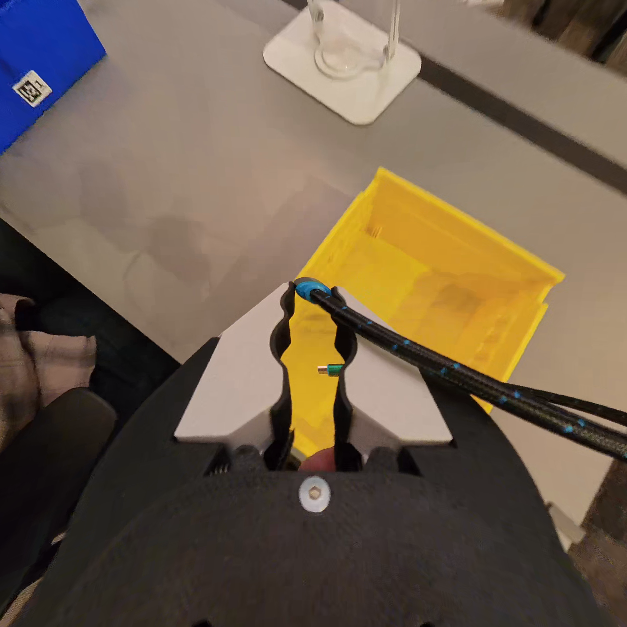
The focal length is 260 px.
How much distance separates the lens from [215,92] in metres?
0.428

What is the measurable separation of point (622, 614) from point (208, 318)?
1602 millimetres

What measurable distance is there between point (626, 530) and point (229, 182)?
5.336 feet

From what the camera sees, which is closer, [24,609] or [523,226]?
[24,609]

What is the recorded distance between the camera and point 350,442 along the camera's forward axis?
0.248 feet

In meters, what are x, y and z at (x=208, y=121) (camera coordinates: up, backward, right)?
(0.304, -0.417, -0.167)

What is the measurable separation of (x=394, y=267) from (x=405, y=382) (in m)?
0.308

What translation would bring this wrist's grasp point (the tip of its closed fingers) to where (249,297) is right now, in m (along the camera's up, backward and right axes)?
(0.007, -0.211, -0.089)

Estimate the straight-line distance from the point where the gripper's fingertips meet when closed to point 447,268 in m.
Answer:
0.257

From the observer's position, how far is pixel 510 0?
1317mm

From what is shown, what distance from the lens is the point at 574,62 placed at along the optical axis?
0.425 metres

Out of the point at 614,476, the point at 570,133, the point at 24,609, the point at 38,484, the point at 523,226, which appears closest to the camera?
the point at 24,609

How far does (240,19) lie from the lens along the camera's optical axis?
45.4 centimetres

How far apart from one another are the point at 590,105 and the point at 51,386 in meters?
0.875

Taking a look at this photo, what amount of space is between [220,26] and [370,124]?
1.055 ft

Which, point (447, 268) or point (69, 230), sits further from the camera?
point (69, 230)

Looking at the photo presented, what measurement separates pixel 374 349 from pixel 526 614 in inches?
2.43

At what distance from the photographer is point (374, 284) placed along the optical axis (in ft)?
1.175

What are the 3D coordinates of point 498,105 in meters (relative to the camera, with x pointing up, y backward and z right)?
(0.327, -0.413, 0.291)

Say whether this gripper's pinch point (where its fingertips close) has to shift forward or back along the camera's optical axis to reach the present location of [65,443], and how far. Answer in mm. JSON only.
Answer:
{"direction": "forward", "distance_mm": 115}

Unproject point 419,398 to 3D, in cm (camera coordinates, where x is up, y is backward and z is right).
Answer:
(-2.4, -7.3, 2.9)

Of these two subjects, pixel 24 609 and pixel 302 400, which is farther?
pixel 302 400

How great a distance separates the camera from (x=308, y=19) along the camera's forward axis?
44.7 cm

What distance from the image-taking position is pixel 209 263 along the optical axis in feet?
1.228

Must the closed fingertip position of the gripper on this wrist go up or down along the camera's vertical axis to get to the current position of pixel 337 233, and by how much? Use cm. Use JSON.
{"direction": "up", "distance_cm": 6.9}

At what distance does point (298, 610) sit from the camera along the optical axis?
37 millimetres

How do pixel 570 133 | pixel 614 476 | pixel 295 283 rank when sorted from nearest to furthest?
pixel 295 283
pixel 570 133
pixel 614 476
